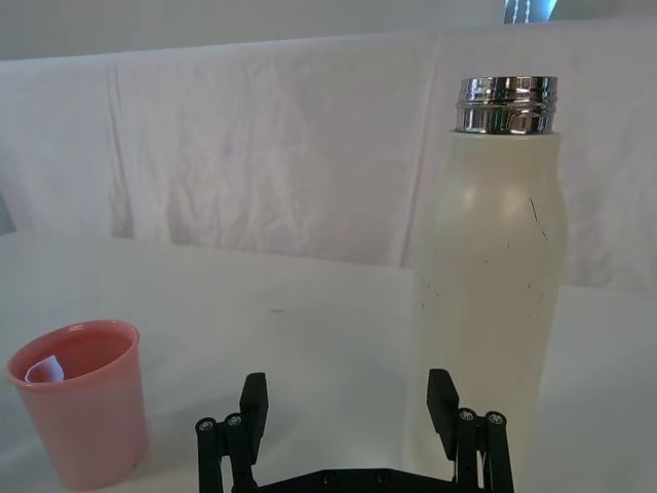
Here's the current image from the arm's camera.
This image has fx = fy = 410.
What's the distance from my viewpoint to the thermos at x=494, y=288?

Approximately 165 mm.

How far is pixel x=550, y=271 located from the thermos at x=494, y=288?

Approximately 23 mm.

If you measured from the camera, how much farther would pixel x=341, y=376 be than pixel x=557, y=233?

Approximately 185 mm.

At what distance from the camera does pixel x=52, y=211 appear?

Approximately 832 mm.

